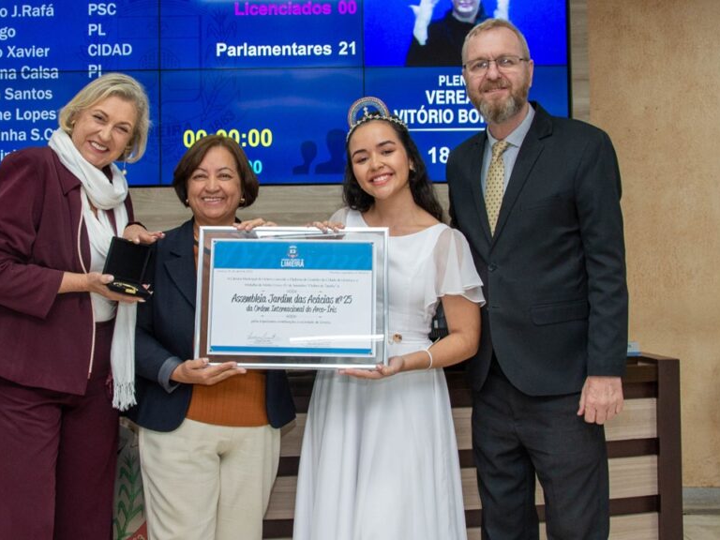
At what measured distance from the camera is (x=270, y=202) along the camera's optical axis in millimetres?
4417

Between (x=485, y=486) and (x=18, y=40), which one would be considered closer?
(x=485, y=486)

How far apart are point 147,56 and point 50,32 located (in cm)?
57

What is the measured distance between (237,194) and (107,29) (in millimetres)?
2694

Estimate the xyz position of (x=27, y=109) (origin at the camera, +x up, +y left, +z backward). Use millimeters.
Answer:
(925, 1911, -4219)

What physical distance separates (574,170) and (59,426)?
5.00 ft

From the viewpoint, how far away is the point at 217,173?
2.03 meters

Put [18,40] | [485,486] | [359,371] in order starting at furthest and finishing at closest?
[18,40]
[485,486]
[359,371]

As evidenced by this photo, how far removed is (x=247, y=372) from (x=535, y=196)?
898 millimetres

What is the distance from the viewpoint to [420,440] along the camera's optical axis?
1928 mm

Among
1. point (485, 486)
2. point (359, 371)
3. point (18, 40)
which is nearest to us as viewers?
point (359, 371)

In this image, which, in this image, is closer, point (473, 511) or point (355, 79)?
point (473, 511)

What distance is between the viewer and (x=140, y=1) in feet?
13.9

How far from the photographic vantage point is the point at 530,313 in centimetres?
204

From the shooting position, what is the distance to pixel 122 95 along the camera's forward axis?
80.6 inches

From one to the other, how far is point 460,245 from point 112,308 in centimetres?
97

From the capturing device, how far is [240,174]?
2.09 metres

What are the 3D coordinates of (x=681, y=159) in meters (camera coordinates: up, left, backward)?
(0.66, -1.93, -4.66)

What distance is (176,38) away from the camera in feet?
14.0

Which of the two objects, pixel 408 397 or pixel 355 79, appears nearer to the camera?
pixel 408 397

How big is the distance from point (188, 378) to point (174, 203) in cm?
268

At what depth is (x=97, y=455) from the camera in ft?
6.62

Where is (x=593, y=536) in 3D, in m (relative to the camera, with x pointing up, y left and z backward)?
(-0.71, -0.62, -2.05)
